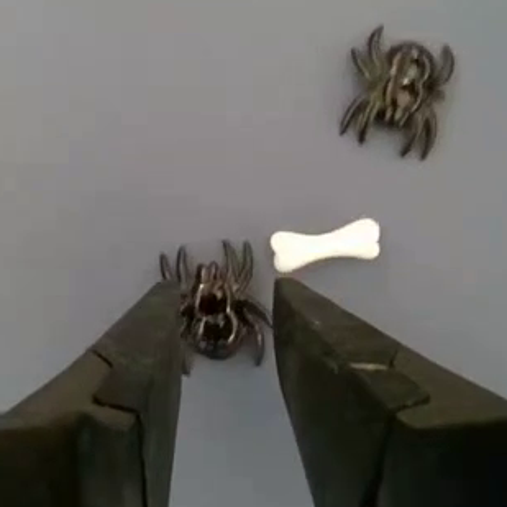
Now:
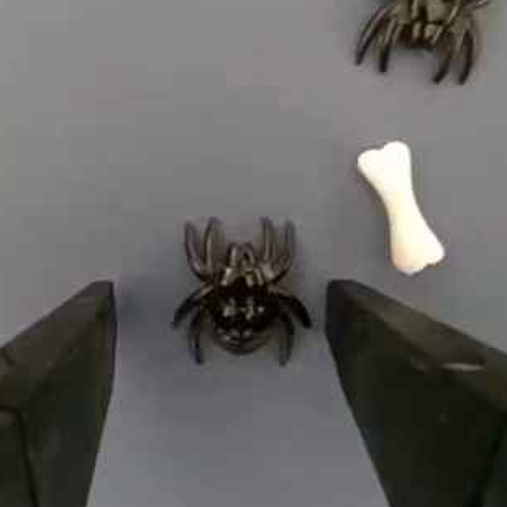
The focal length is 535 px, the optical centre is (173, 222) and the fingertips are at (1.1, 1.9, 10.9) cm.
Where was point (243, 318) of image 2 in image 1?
[216, 327]
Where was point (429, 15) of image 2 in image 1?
[398, 103]
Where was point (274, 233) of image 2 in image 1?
[234, 251]
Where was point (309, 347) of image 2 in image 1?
[270, 350]
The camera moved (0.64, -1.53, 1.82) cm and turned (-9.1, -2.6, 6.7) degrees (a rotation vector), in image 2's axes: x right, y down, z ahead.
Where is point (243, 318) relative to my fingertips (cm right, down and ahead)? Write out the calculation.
Match in image 1: (216, 327)
Lens distortion: small
Without the rotation = (216, 327) rotated by (9.1, 2.6, -6.7) degrees = (246, 234)
Disparity in y = 234 − 318 = -84 px
Pixels from centre = 234 − 222 = 12 px
Depth = (focal length × move down − pixels from centre × move ahead) / disparity = (535 × (-1.53) − 12 × 1.82) / (-84) = (-818.55 − 21.84) / (-84) = -840.39 / (-84) = 10.0 cm
Right of the camera = (x − centre x) × depth / focal length = (243 − 173) × 10.0 / 535 = 1.3 cm
Down from the camera = (y − centre y) × depth / focal length = (318 − 222) × 10.0 / 535 = 1.8 cm
Offset = (right, down, depth) − fingertips = (1.3, 1.8, 10.0) − (1.1, 1.9, 10.9) = (0.2, -0.1, -0.9) cm
If I closed now, would that point be between the fingertips? yes
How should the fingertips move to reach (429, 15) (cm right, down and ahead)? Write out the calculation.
Match in image 1: (398, 103)
Lens distortion: small
Without the rotation = (398, 103) rotated by (9.1, 2.6, -6.7) degrees = (419, -23)
Disparity in y = -23 − 15 = -38 px
Pixels from centre = -23 − 222 = -245 px
Depth = (focal length × move down − pixels from centre × move ahead) / disparity = (535 × (-1.53) − (-245) × 1.82) / (-38) = (-818.55 − (-445.9)) / (-38) = -372.65 / (-38) = 9.8 cm
Right of the camera = (x − centre x) × depth / focal length = (429 − 173) × 9.8 / 535 = 4.7 cm
Down from the camera = (y − centre y) × depth / focal length = (15 − 222) × 9.8 / 535 = -3.8 cm
Offset = (right, down, depth) − fingertips = (4.7, -3.8, 9.8) − (1.1, 1.9, 10.9) = (3.6, -5.7, -1.1) cm
If I closed now, would that point be between the fingertips? no
